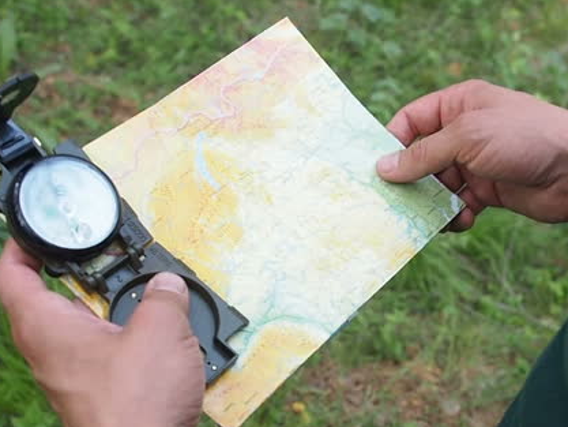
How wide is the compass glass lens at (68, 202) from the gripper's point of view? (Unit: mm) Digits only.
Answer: 44
